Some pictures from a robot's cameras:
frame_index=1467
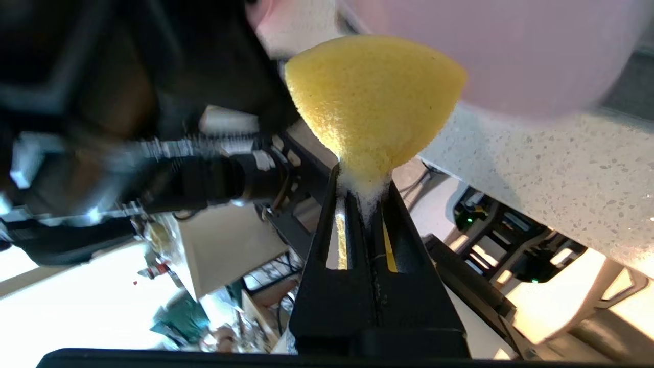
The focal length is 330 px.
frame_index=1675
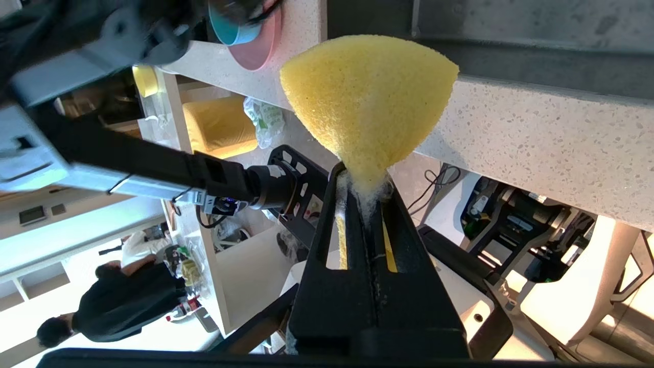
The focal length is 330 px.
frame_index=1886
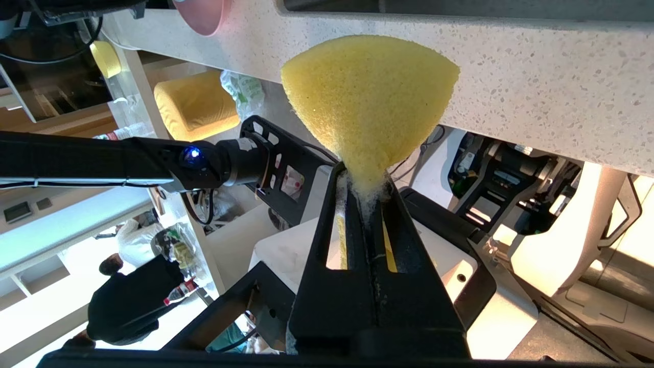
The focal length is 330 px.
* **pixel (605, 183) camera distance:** 794 millimetres
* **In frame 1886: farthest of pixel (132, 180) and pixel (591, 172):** Pixel (591, 172)
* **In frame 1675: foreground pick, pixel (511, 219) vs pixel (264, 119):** Pixel (511, 219)
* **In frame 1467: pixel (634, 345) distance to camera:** 1019 millimetres
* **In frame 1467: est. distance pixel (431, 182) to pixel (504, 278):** 402 millimetres
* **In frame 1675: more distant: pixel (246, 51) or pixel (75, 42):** Pixel (246, 51)
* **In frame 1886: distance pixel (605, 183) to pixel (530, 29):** 756 millimetres
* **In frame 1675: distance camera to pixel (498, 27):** 492 millimetres
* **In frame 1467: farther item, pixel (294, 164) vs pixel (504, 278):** Pixel (504, 278)
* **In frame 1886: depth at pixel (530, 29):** 255 millimetres
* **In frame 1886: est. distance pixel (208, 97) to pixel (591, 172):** 2067 millimetres
